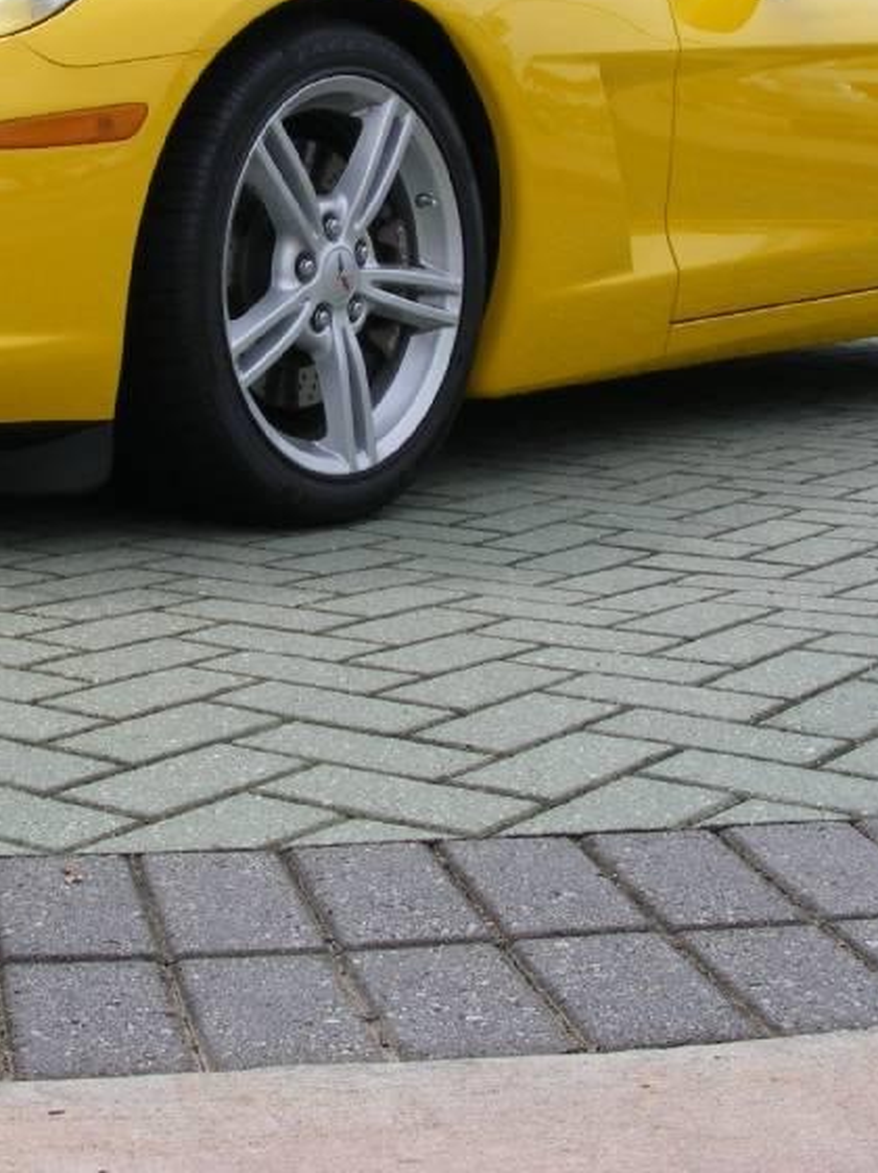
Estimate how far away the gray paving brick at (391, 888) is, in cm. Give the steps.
Opposite edges: (296, 855), (487, 931)
Physical span ≈ 18.0 cm
Span in pixels = √((487 - 296)² + (931 - 855)²) = 206 px
Focal length ≈ 2430 px
Distance from the camera = focal length × physical span / span in pixels = 2430 × 18.0 / 206 = 212.3 cm
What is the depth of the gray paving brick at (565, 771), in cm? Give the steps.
Opposite edges: (463, 780), (667, 748)
Physical span ≈ 21.6 cm
Span in pixels = √((667 - 463)² + (780 - 748)²) = 206 px
Distance from the camera = focal length × physical span / span in pixels = 2430 × 21.6 / 206 = 254.8 cm
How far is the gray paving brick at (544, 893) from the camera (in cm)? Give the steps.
Opposite edges: (447, 843), (642, 925)
Physical span ≈ 18.8 cm
Span in pixels = √((642 - 447)² + (925 - 843)²) = 212 px
Distance from the camera = focal length × physical span / span in pixels = 2430 × 18.8 / 212 = 215.5 cm
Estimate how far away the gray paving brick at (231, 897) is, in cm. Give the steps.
Opposite edges: (143, 862), (318, 943)
Physical span ≈ 16.7 cm
Span in pixels = √((318 - 143)² + (943 - 862)²) = 193 px
Distance from the camera = focal length × physical span / span in pixels = 2430 × 16.7 / 193 = 210.3 cm
